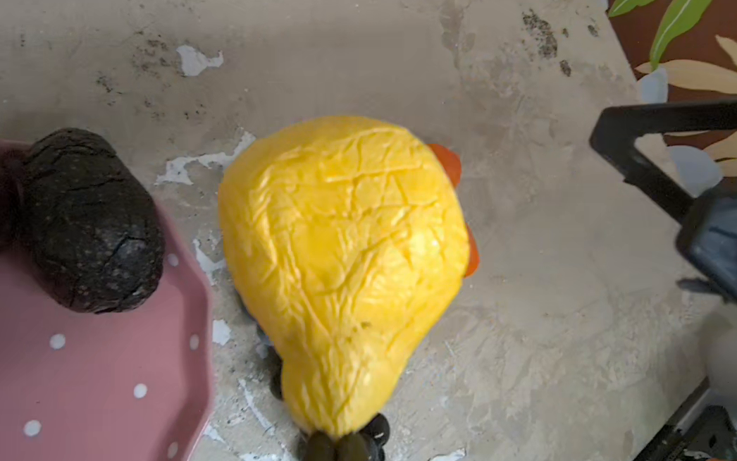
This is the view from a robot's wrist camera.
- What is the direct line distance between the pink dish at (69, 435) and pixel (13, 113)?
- roughly 154 mm
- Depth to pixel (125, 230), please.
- roughly 191 mm
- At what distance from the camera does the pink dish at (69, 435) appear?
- roughly 212 mm
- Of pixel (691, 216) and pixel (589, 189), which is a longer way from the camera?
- pixel (589, 189)
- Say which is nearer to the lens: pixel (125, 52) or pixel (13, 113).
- pixel (13, 113)
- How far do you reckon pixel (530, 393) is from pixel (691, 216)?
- roughly 307 mm
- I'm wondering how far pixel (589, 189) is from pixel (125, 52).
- roughly 434 mm
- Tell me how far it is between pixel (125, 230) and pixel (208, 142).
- roughly 109 mm
